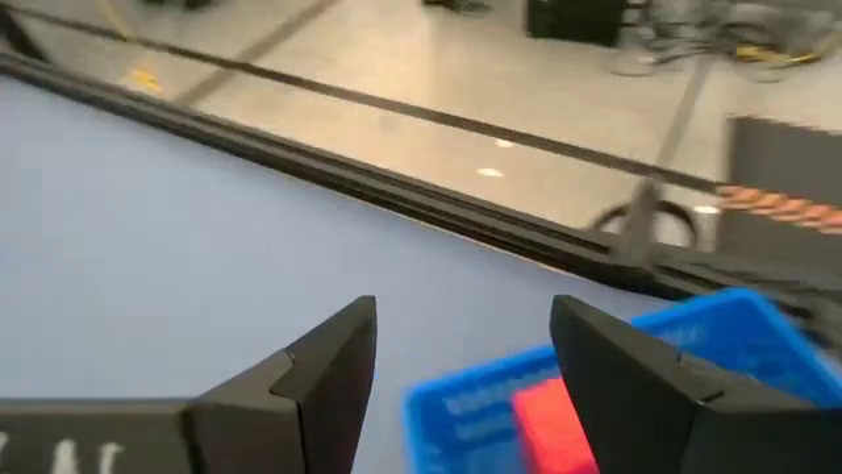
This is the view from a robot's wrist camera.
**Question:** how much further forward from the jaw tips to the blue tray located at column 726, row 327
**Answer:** Estimated 5.6 centimeters.

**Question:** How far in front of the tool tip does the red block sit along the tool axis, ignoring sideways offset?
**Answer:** Estimated 1.2 centimeters.

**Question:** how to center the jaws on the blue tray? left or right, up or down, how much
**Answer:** Translate 11.7 centimeters to the right and 4.1 centimeters down.

